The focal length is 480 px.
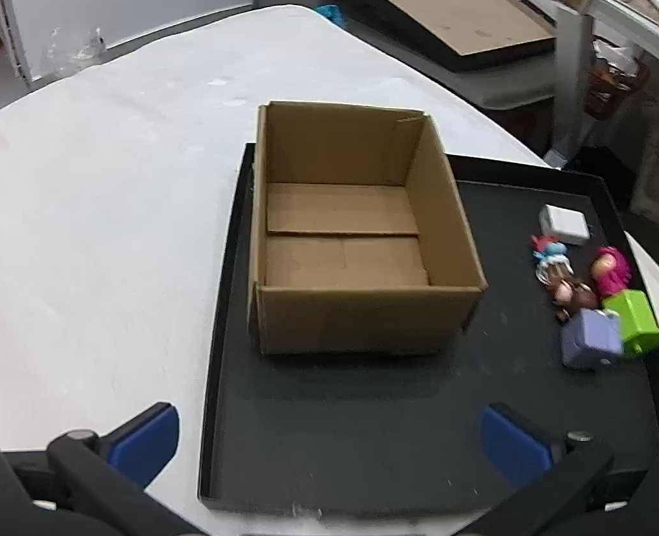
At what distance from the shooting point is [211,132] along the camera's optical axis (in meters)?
0.529

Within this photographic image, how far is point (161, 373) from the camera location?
0.344 meters

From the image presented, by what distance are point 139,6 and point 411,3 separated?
105.1cm

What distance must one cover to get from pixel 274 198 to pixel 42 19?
4.313 feet

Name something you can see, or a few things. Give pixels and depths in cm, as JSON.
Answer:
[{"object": "black tray", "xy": [338, 444], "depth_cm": 32.3}, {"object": "empty cardboard box", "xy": [364, 231], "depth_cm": 42.9}]

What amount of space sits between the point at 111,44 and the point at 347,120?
137.4 centimetres

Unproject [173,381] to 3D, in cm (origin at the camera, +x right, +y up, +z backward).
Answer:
(-11.7, -8.4, -34.1)

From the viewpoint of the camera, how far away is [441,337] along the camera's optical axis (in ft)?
1.114

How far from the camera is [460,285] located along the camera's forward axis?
330mm

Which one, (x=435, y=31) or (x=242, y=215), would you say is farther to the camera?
(x=435, y=31)

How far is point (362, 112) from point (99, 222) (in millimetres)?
272

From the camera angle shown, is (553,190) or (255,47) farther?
(255,47)

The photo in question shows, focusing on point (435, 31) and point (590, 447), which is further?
point (435, 31)

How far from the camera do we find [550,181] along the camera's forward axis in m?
0.491

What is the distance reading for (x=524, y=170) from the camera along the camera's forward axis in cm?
48.1

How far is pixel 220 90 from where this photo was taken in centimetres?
58.4

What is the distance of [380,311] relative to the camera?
307 mm

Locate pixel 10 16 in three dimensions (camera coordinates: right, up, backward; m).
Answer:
(-0.996, 0.807, -1.103)
